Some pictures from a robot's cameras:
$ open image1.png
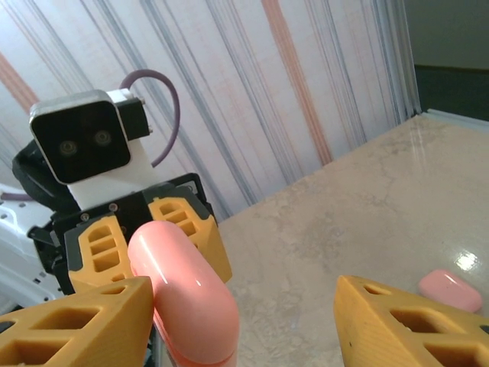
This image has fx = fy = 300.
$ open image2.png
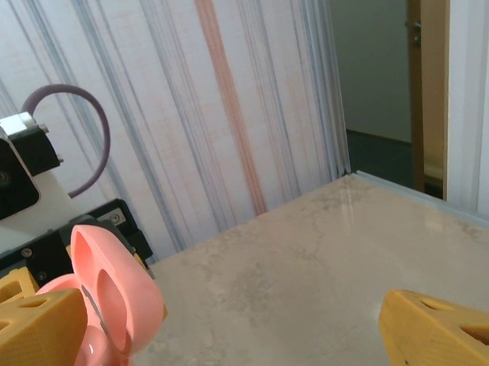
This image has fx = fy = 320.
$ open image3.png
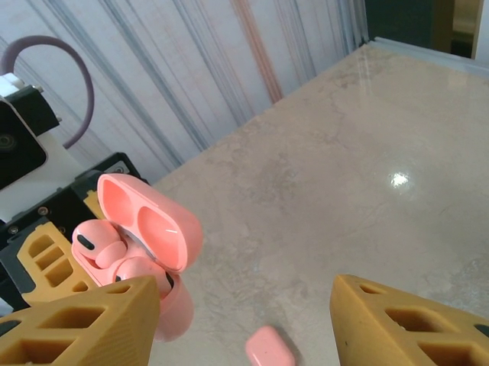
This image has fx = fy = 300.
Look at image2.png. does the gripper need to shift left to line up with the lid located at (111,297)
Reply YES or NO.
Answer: YES.
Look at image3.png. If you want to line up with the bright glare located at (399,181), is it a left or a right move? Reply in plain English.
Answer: Relative to the gripper, the bright glare located at (399,181) is on the right.
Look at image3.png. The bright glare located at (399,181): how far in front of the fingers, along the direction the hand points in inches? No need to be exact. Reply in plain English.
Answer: Moving straight along its axis, the tool tip reaches the level of the bright glare located at (399,181) after 13 inches.
